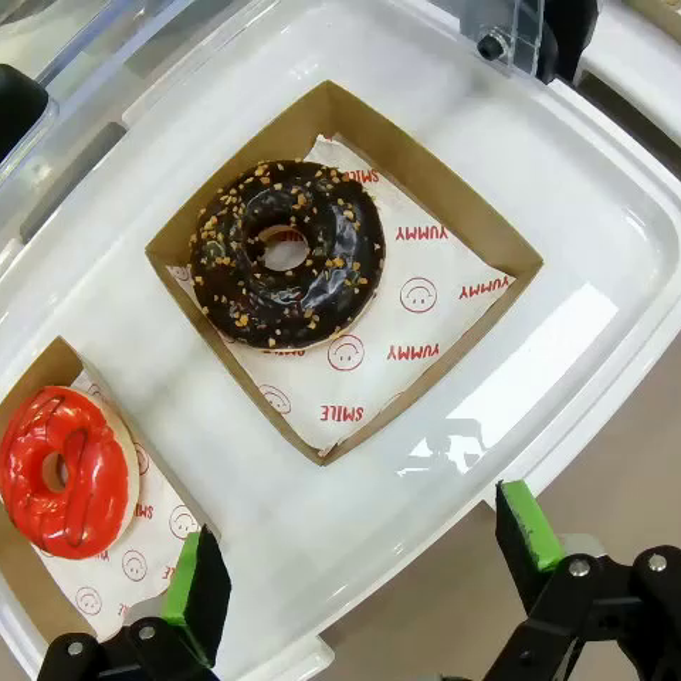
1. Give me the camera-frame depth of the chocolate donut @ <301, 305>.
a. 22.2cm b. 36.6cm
a.
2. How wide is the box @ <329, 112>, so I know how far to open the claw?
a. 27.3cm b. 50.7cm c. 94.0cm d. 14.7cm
d.
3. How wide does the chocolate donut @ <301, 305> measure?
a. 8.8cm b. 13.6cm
a.
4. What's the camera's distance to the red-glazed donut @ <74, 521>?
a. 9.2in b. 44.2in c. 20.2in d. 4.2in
a.
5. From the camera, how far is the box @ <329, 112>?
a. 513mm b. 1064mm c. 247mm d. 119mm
c.
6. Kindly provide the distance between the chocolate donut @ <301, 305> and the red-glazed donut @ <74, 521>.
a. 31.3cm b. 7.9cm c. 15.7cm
c.
